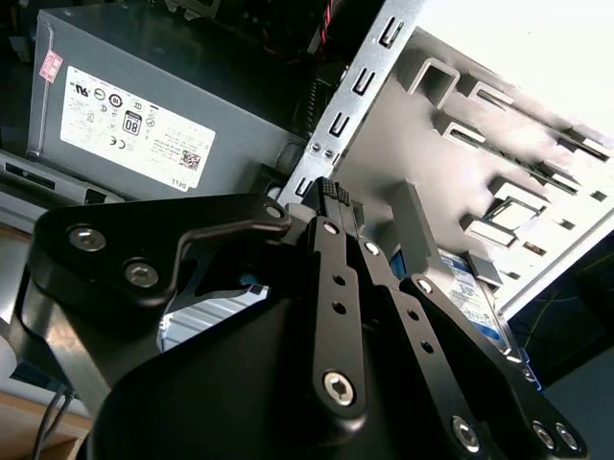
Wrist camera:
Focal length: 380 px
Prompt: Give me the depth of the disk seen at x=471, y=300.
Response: 35.2 cm.

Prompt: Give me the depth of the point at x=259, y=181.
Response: 20.4 cm.

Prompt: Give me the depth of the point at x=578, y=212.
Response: 39.0 cm.

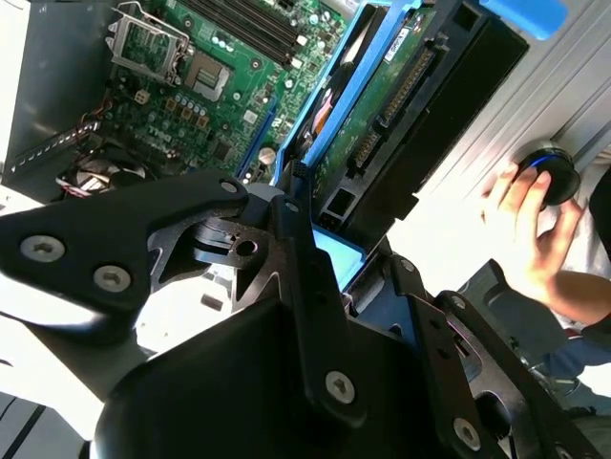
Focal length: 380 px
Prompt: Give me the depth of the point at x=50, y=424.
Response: 110.9 cm.

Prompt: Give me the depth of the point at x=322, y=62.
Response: 38.1 cm.

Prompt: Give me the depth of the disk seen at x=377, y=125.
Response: 12.0 cm.

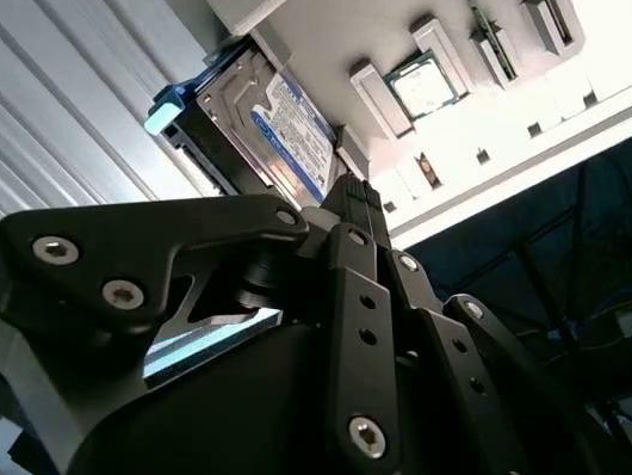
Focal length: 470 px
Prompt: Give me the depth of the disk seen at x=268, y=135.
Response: 22.8 cm.

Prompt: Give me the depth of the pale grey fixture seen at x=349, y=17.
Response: 30.0 cm.

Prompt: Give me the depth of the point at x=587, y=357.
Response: 151.4 cm.

